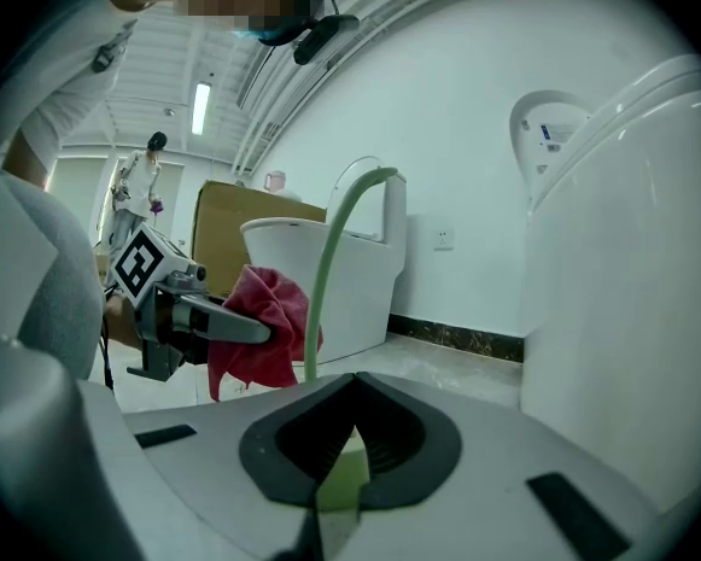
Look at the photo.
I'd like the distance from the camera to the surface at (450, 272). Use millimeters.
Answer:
688 millimeters.
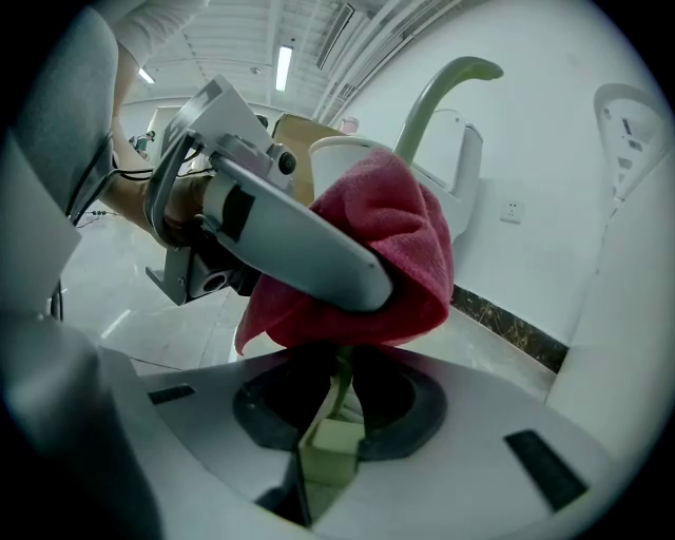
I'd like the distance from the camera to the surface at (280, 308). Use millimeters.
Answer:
98 millimeters.
